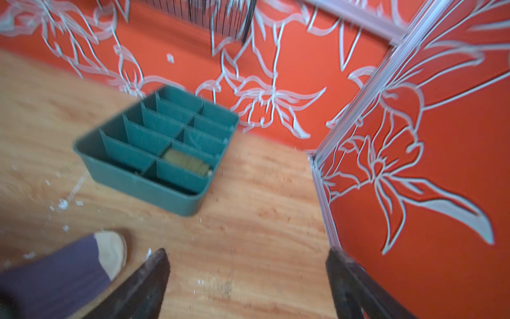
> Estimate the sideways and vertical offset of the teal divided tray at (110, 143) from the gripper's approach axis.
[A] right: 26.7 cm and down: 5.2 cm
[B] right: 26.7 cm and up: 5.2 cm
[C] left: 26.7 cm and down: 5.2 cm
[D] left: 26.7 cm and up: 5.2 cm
[C] left: 26.7 cm and down: 5.2 cm
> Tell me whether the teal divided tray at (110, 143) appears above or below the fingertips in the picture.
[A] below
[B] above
[B] above
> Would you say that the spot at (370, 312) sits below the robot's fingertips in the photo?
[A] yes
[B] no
[A] yes
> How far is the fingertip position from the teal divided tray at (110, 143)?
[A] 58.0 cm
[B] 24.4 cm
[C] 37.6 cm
[C] 37.6 cm
